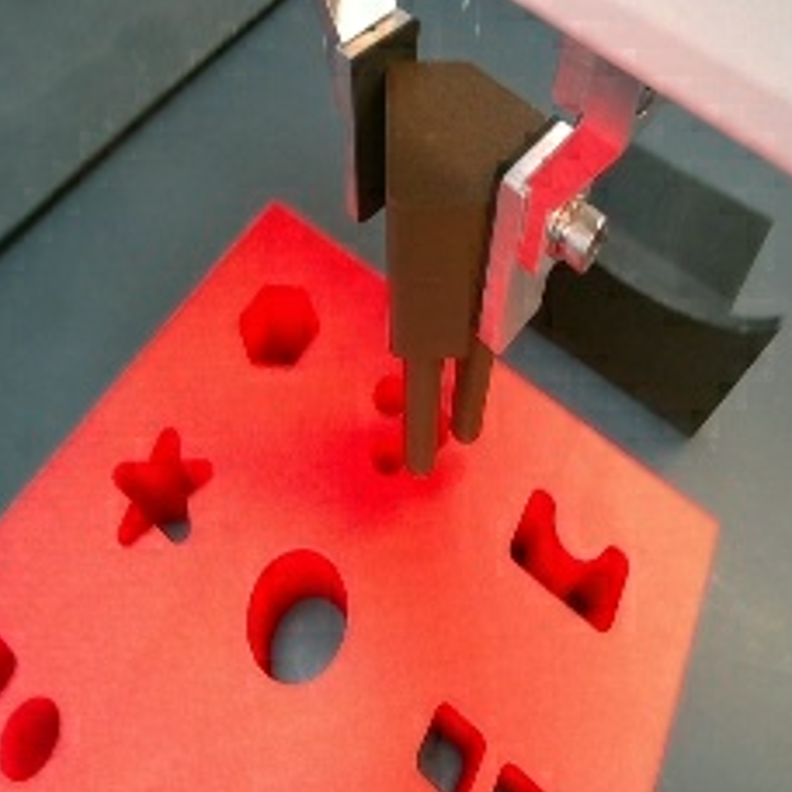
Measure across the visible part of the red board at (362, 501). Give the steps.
Actual size ≈ 25.8 cm
Endpoints: (15, 501), (686, 501)
Apparent size = 686 − 15 = 671 px
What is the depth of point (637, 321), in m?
0.261
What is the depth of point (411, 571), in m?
0.199
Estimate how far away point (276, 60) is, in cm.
40.0
